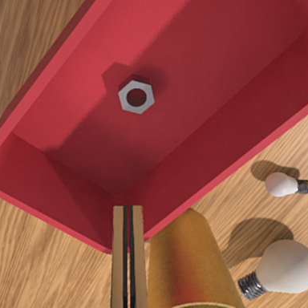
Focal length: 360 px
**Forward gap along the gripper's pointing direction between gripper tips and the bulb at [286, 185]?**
0.162m.

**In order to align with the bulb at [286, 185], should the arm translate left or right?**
Right.

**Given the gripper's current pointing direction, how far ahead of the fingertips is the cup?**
0.102m.

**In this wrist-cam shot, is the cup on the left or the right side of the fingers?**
Right.

